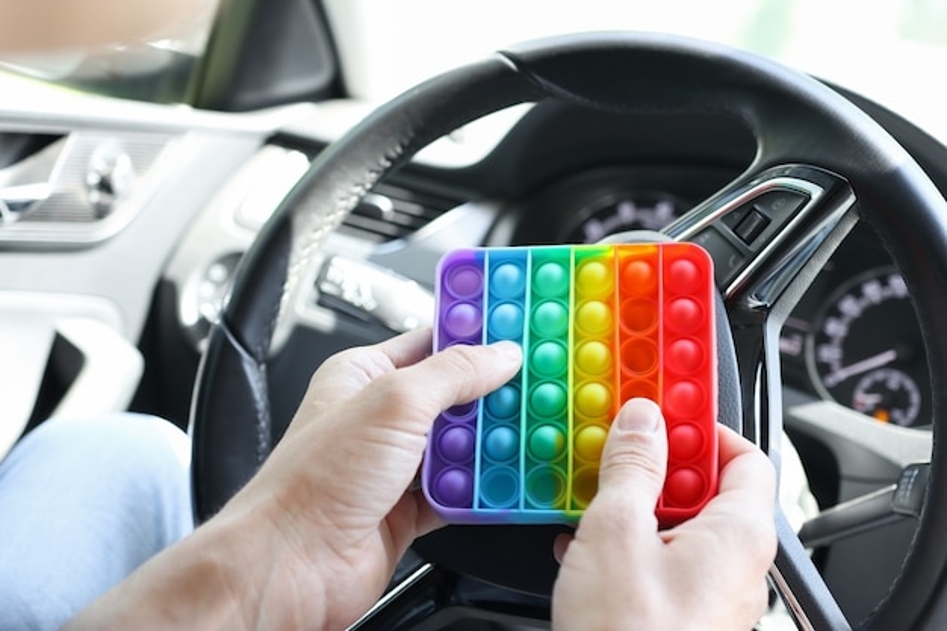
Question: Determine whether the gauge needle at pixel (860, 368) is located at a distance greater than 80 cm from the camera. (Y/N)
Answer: Y

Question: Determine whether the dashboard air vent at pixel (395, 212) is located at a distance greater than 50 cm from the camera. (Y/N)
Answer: Y

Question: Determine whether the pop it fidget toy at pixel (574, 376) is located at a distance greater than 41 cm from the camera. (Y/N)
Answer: Y

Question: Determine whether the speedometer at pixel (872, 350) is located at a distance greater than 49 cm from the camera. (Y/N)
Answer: Y

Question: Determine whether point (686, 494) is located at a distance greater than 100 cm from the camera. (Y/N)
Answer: N

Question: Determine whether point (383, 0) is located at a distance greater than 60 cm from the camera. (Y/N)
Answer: Y

